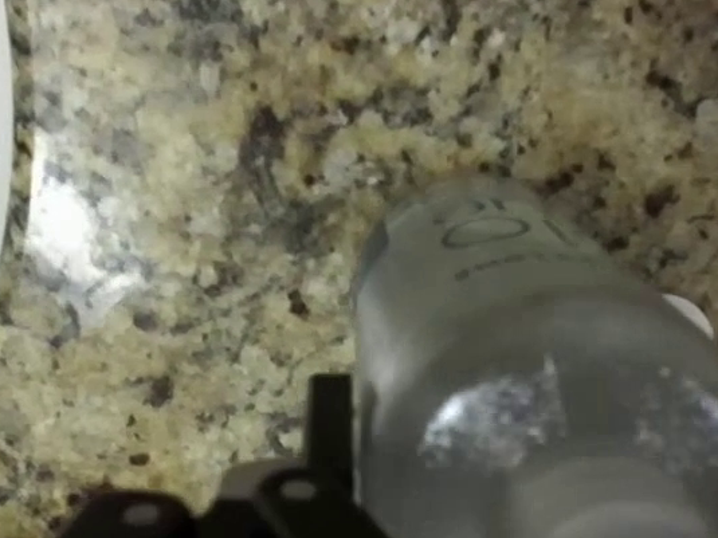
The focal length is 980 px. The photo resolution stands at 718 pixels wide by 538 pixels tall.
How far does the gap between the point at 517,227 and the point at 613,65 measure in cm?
7.7

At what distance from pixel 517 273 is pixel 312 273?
10.3cm

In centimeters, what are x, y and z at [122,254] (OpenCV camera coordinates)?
(-6.1, -0.4, 25.3)

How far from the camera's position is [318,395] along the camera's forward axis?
0.150 metres

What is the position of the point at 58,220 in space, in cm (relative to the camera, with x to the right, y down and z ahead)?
(-7.6, -1.2, 25.1)

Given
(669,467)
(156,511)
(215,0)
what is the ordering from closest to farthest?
(156,511), (669,467), (215,0)

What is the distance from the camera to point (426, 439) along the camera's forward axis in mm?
139

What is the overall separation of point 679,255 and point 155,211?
0.137 m

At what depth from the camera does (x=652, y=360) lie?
13.7 centimetres

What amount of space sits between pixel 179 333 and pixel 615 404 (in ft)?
0.485

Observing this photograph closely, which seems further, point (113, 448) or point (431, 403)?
point (113, 448)

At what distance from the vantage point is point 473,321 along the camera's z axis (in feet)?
0.483

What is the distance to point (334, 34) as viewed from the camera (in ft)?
0.802

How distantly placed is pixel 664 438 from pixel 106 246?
0.530 feet

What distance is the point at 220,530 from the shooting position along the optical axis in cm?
11.9

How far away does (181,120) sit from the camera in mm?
247

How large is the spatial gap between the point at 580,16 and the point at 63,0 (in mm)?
125

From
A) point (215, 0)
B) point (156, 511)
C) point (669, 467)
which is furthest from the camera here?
point (215, 0)

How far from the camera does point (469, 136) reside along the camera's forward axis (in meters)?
0.251

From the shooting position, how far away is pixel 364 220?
0.833 feet

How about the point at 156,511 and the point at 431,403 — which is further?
the point at 431,403

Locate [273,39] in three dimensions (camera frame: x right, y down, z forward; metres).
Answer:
(-0.021, -0.056, 0.244)
